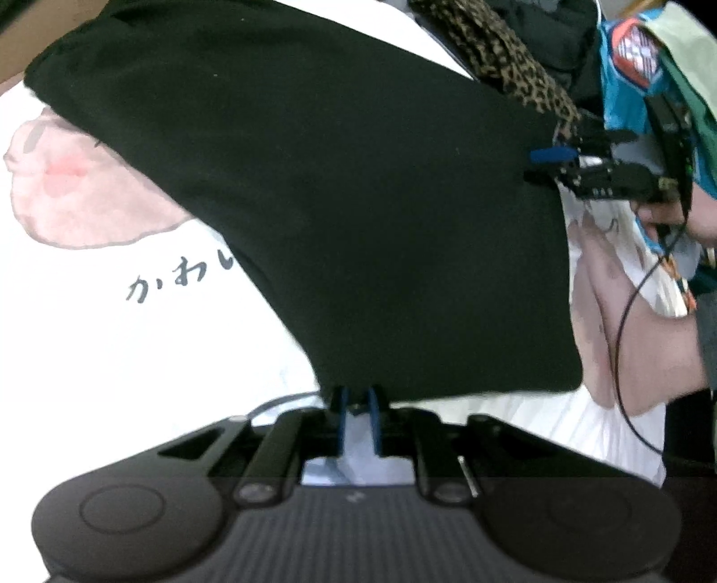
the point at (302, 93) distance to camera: 22.1 centimetres
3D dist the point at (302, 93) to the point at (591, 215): 36.1 centimetres
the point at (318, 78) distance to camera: 23.4 centimetres
